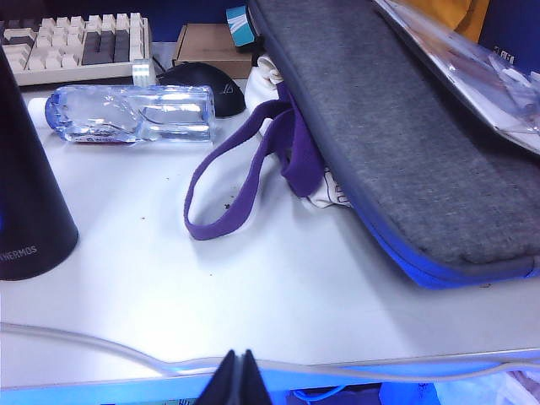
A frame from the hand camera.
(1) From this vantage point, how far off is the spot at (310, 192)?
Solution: 31.7 centimetres
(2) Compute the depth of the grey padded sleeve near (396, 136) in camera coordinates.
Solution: 27.8 centimetres
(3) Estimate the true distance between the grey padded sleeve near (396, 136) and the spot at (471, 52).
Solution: 18.0 centimetres
